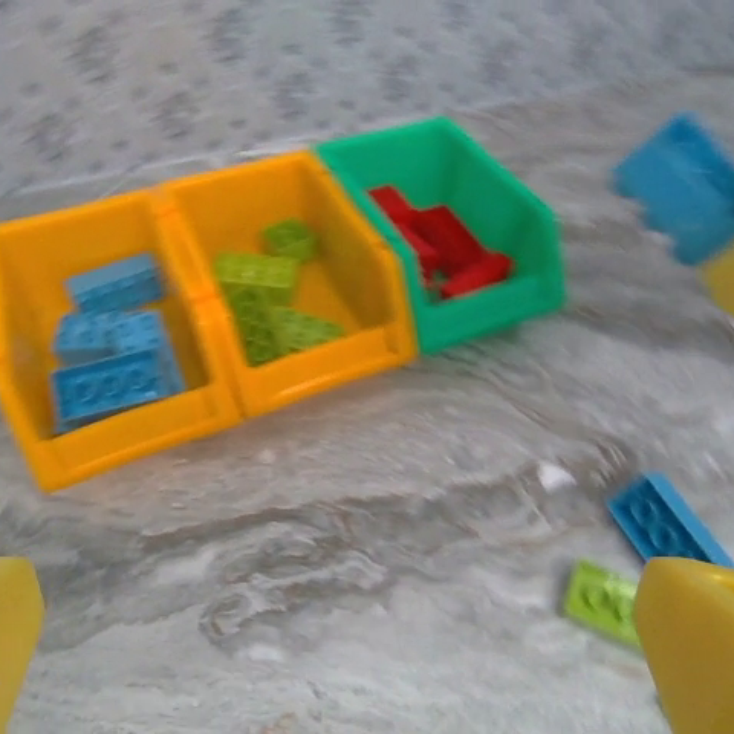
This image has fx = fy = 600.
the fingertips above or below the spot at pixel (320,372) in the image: below
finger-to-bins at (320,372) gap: 282 millimetres
